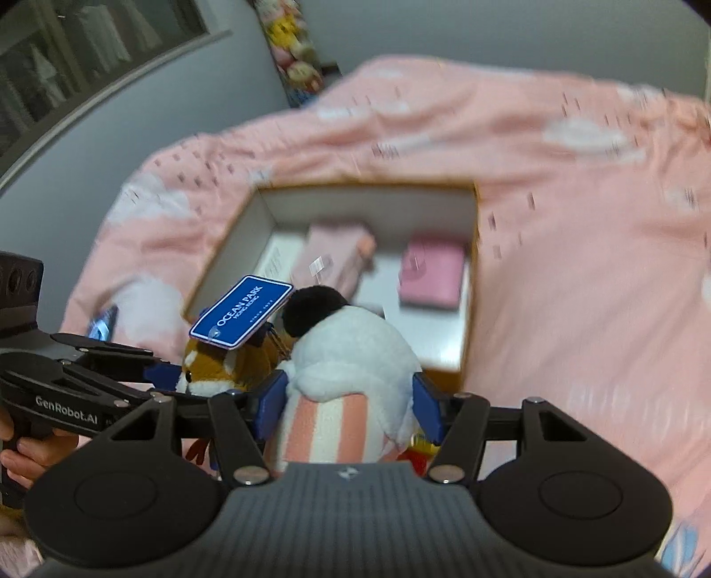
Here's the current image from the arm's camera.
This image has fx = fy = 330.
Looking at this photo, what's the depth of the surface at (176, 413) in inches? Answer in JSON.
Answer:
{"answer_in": 3.1}
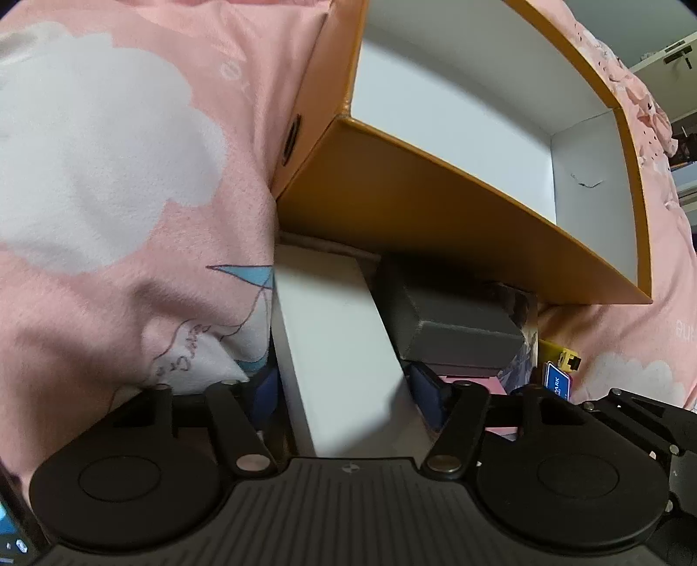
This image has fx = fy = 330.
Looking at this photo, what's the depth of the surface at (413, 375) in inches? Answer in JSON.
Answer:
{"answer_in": 5.4}
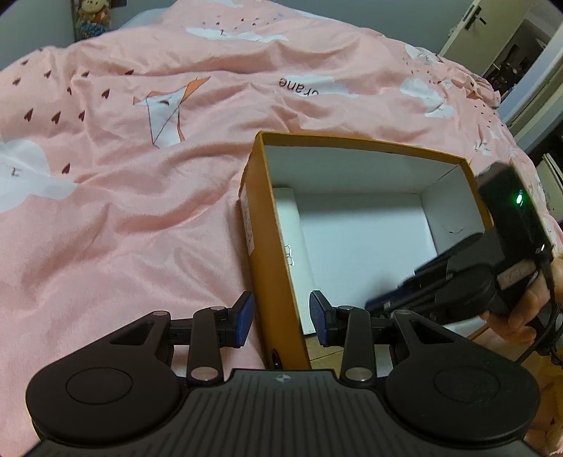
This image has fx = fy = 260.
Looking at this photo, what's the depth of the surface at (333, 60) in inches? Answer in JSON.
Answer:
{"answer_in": 16.8}
